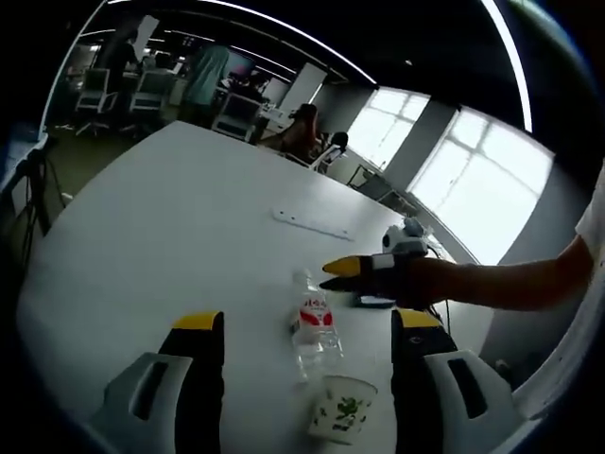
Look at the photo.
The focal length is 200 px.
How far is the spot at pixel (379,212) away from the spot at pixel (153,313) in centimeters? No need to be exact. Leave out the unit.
122
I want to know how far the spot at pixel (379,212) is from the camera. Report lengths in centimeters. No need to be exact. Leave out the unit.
120
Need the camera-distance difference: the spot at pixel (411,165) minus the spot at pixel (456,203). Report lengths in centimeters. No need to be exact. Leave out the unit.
65
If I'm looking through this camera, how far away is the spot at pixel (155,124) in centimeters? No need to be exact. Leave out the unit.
193
